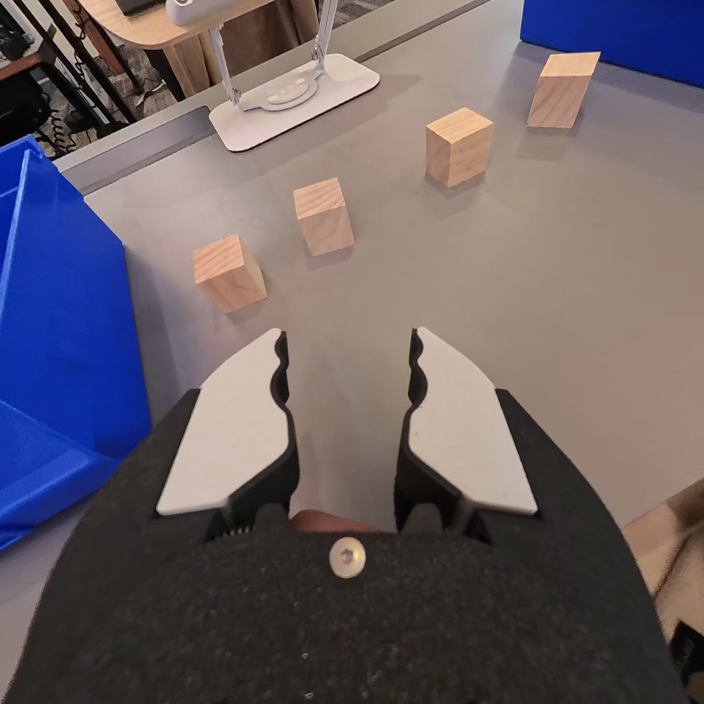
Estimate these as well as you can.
Please report the distance between the lens and the point at column 197, row 84. In cm, please. 101.7 centimetres
dist the point at column 7, row 682 to the point at column 227, row 393? In cm, please. 22.1 centimetres
Estimate the camera's range to the point at column 7, row 682. In cm, please. 15.3 centimetres
What's the z-distance of the point at column 343, row 213 from the camera? In cm, please. 22.9 centimetres
Estimate the distance from the camera to the point at column 445, row 24. In cm, please. 44.0 centimetres
20 centimetres: is the point at column 227, row 393 farther than that from the camera? no
So how far is the point at column 561, row 503 from the point at column 445, row 24? In cm, please. 65.0 centimetres
I want to know how far the point at column 343, row 213 is from the point at column 142, row 504. In cm, please. 22.1 centimetres
